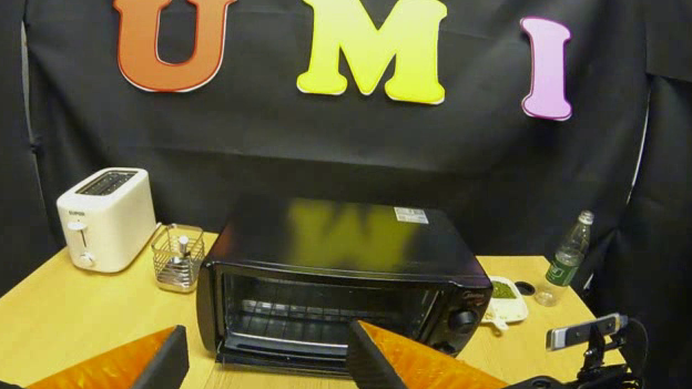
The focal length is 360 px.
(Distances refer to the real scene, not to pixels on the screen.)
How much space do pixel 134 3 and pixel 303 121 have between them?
0.51 metres

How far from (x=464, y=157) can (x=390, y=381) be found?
2.466ft

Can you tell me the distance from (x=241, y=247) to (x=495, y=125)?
66.4 cm

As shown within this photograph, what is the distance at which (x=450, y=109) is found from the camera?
2.483 ft

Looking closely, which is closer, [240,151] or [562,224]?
[240,151]

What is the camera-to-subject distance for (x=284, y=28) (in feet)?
2.25

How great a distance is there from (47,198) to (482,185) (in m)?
1.12

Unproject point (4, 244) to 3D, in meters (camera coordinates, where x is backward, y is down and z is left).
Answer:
(-0.562, 0.158, 0.825)

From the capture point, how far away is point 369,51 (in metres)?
0.72

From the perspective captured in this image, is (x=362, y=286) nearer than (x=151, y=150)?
Yes

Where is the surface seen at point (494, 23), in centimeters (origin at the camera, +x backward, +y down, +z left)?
(-70.2, -44.5, -37.5)

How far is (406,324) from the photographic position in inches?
16.80

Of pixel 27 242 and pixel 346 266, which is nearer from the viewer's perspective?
pixel 346 266

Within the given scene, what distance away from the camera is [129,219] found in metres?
0.54

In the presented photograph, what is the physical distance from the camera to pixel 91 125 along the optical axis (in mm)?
651

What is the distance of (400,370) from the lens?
0.11m

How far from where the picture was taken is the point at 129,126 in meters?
0.68
